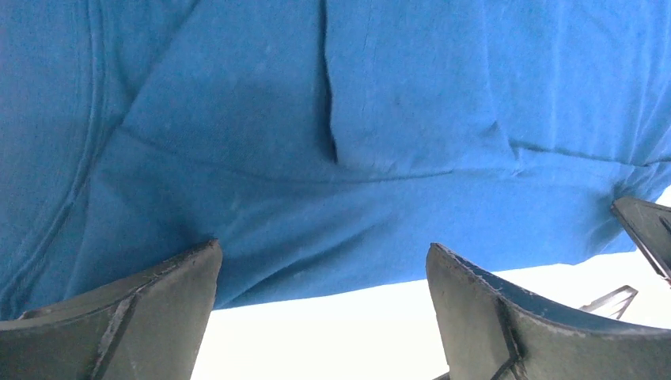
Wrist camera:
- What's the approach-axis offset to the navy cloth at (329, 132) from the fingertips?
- Roughly 4.0 cm ahead of the tips.
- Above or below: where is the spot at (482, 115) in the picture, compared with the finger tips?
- In the picture, the spot at (482, 115) is above the finger tips.
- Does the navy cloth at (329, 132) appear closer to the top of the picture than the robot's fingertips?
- Yes.
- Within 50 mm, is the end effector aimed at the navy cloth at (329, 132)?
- Yes
